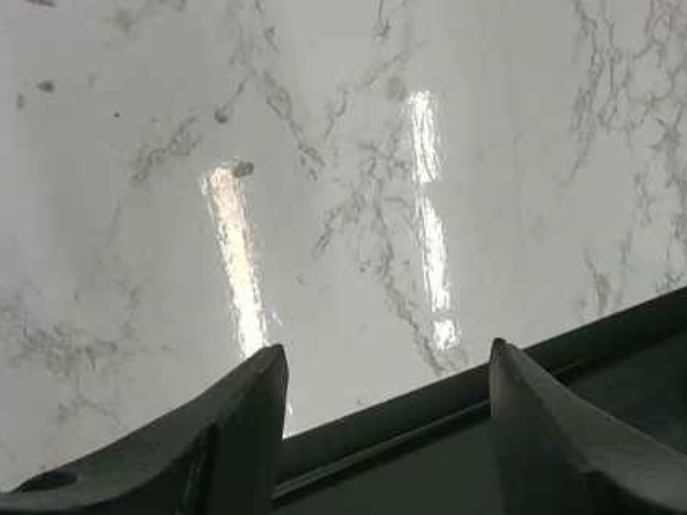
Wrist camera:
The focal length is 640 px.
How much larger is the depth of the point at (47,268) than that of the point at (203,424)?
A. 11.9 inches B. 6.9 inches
B. 6.9 inches
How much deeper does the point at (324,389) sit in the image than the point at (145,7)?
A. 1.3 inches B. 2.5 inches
B. 2.5 inches
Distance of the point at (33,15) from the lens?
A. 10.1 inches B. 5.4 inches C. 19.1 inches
A. 10.1 inches
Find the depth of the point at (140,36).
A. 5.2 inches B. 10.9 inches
B. 10.9 inches
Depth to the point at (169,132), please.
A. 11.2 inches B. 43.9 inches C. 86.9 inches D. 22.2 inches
A. 11.2 inches
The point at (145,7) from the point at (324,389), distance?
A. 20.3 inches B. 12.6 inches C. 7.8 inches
C. 7.8 inches
